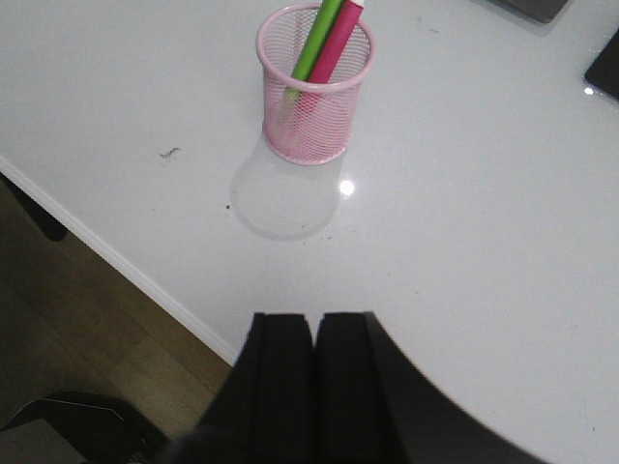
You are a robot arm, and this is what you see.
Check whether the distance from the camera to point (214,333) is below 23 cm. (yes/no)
No.
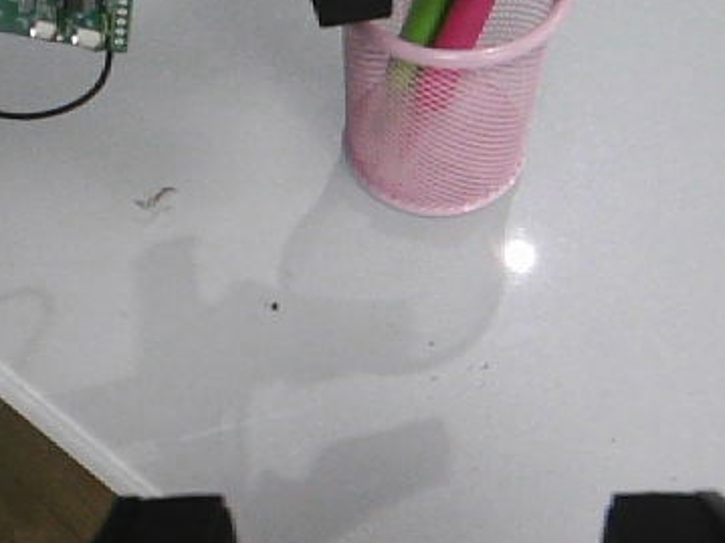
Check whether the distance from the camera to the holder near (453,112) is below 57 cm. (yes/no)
Yes.
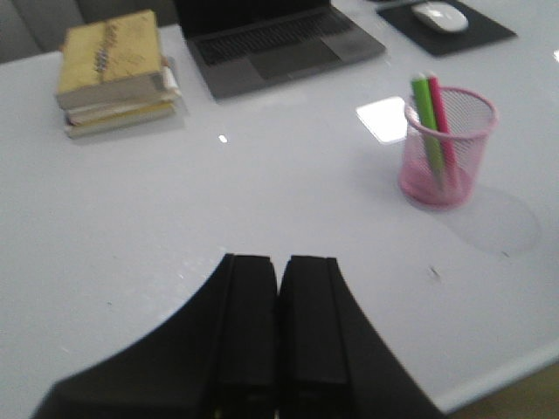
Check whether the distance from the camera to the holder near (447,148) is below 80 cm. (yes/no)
Yes.
